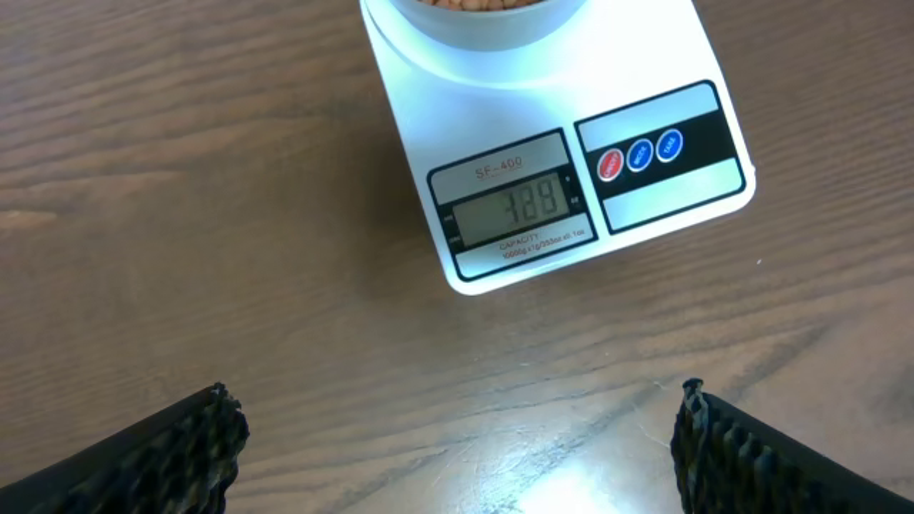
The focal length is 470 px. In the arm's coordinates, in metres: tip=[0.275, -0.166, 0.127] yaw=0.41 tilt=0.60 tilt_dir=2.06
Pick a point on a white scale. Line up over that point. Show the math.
White scale: at (573, 134)
Spot straight below the gripper: (472, 365)
Error right in the image ≈ 0.047 m
Error up in the image ≈ 0.108 m
Image right, in the arm's axes = (cos(yaw), sin(yaw)) = (cos(0.41), sin(0.41)) = (0.917, 0.399)
Image up, in the arm's axes = (-sin(yaw), cos(yaw)) = (-0.399, 0.917)
Move = error right × image right + error up × image up = 0.047 × (0.917, 0.399) + 0.108 × (-0.399, 0.917) = (0.000, 0.118) m
New position = tip + move = (0.275, -0.166) + (0.000, 0.118) = (0.275, -0.048) m
Length of the move = √(0.000² + 0.118²) = 0.118 m
Lined up before the move (within 0.02 m)? 0.118 ≥ 0.02, so no
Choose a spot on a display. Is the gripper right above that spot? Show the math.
Display: at (524, 204)
Spot straight below the gripper: (472, 365)
Error right in the image ≈ 0.024 m
Error up in the image ≈ 0.076 m
Image right, in the arm's axes = (cos(yaw), sin(yaw)) = (cos(0.41), sin(0.41)) = (0.917, 0.399)
Image up, in the arm's axes = (-sin(yaw), cos(yaw)) = (-0.399, 0.917)
Move = error right × image right + error up × image up = 0.024 × (0.917, 0.399) + 0.076 × (-0.399, 0.917) = (-0.008, 0.079) m
New position = tip + move = (0.275, -0.166) + (-0.008, 0.079) = (0.267, -0.087) m
Length of the move = √((-0.008)² + 0.079²) = 0.079 m
Lined up (within 0.02 m)? 0.079 ≥ 0.02, so no
